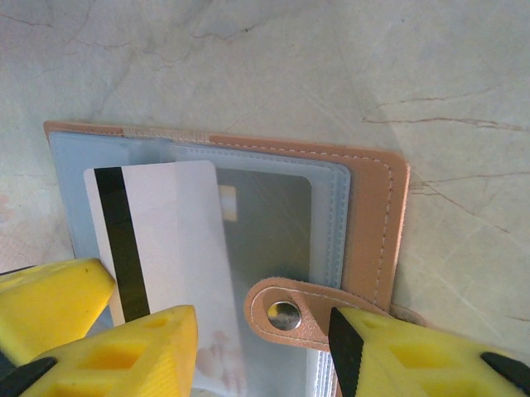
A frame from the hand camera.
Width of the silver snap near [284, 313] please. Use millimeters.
10

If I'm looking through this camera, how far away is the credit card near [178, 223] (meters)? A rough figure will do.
0.11

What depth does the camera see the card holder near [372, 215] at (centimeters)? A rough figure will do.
8

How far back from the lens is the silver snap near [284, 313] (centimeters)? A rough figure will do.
9

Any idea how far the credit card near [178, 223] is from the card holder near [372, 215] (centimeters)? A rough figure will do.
6

